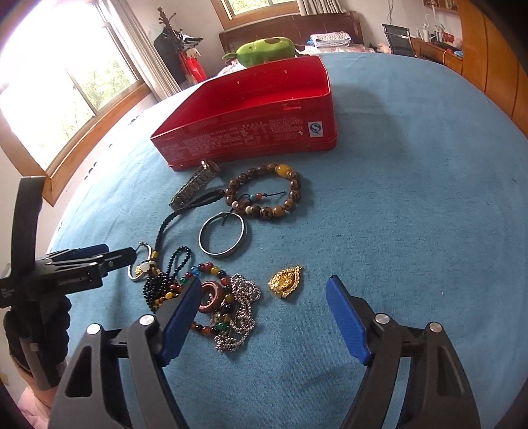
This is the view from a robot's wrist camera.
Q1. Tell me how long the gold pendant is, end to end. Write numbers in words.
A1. Three centimetres.

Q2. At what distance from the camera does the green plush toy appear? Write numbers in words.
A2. Forty-three centimetres.

